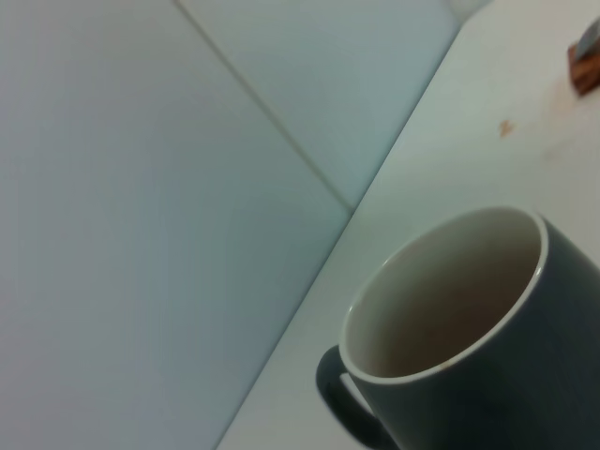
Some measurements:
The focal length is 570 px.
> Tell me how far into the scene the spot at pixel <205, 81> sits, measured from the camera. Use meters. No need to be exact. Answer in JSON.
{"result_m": 0.48}
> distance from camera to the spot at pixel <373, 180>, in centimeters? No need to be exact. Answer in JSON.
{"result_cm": 58}
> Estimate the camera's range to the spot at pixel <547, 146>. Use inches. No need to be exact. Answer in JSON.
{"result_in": 15}
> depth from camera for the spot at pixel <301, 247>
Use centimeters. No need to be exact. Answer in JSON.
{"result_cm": 50}
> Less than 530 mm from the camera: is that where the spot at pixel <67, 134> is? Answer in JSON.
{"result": true}
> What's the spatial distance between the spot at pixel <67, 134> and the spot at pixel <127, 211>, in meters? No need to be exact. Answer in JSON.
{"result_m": 0.06}
